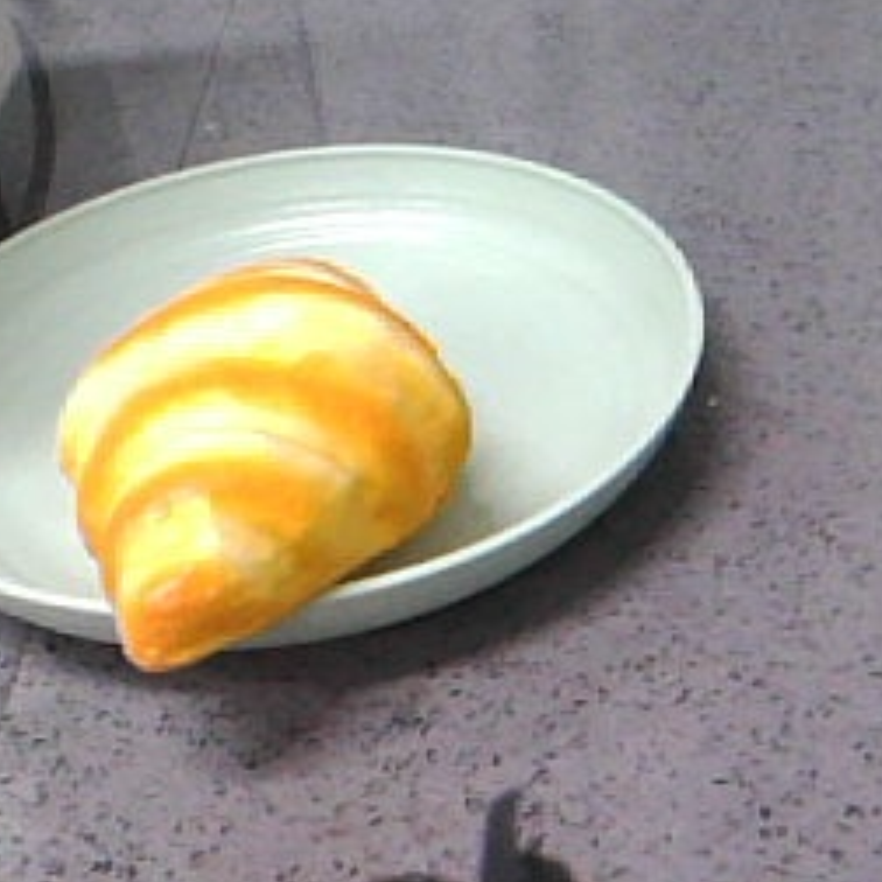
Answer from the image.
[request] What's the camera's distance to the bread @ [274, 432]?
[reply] roughly 0.315 m
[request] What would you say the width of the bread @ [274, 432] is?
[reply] roughly 0.077 m
